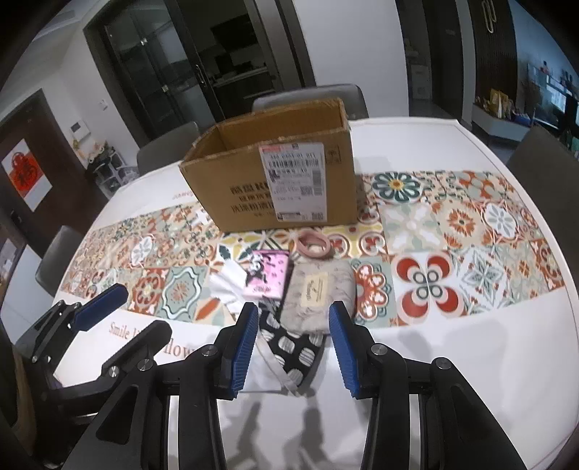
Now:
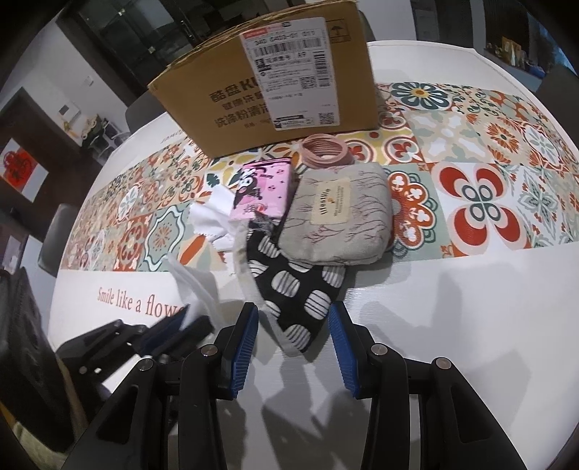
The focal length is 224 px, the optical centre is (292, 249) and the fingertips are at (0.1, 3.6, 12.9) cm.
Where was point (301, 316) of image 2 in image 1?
[297, 364]
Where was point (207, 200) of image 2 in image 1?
[221, 270]
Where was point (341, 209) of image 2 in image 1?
[320, 297]
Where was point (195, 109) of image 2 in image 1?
[217, 196]
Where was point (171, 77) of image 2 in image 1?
[201, 167]
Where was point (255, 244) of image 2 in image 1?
[264, 319]
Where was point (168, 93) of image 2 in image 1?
[196, 178]
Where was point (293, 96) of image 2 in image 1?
[294, 199]
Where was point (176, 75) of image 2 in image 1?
[206, 166]
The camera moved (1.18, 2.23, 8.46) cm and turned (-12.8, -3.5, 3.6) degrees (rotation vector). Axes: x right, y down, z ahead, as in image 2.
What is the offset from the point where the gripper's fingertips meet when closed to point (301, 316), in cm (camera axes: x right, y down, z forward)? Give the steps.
Match in image 1: (297, 364)
Lens distortion: too large to triangulate
Estimated depth ≈ 13.0 cm
Right of the camera ≈ 0.5 cm
Down from the camera ≈ 4.1 cm
From the fingertips = (right, down, depth) − fingertips = (0.5, 4.1, 13.0) − (0.1, 3.6, 12.9) = (0.4, 0.5, 0.1) cm
Would the fingertips close on that exact spot? yes
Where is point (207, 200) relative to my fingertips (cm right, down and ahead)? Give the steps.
Match in image 1: (221, 270)
Lens distortion: too large to triangulate
Estimated depth ≈ 25.0 cm
Right of the camera ≈ -10.2 cm
Down from the camera ≈ -5.8 cm
From the fingertips = (right, down, depth) − fingertips = (-10.2, -5.8, 25.0) − (0.1, 3.6, 12.9) = (-10.3, -9.4, 12.1) cm
Would the fingertips close on that exact spot? no
